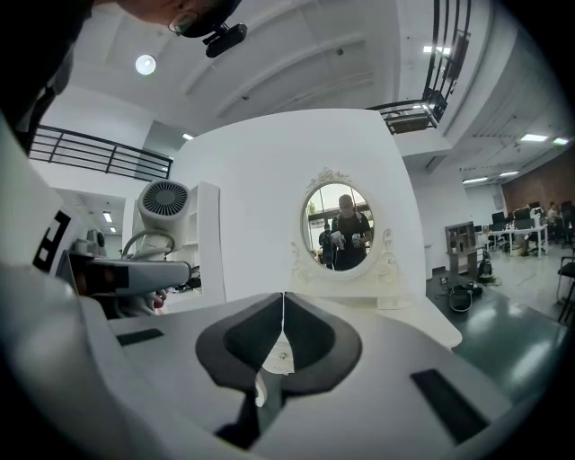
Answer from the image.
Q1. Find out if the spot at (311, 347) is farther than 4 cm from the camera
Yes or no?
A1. Yes

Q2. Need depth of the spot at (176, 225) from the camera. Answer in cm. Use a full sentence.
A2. The distance between the lens and the spot at (176, 225) is 13.5 cm.

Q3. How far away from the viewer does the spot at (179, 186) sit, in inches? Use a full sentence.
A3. The spot at (179, 186) appears at a camera distance of 5.8 in.

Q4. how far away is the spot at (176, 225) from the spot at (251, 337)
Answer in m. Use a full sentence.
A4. The actual distance between the spot at (251, 337) and the spot at (176, 225) is close to 0.146 m.

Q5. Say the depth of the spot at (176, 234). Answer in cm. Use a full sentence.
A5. Relative to the camera, the spot at (176, 234) sits at a depth of 14.2 cm.

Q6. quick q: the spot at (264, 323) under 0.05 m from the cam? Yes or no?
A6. No

